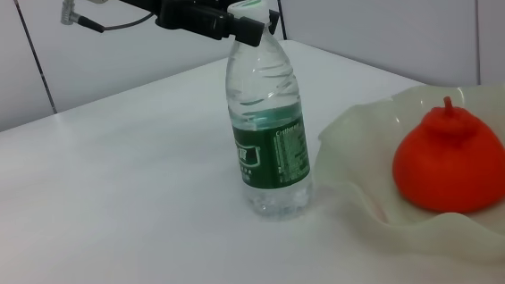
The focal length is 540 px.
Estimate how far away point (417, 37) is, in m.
0.663
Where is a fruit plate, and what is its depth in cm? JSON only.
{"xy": [360, 142], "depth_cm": 48.8}
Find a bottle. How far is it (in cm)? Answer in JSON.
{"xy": [264, 97], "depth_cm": 42.2}
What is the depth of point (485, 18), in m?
0.559
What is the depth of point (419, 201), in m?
0.427
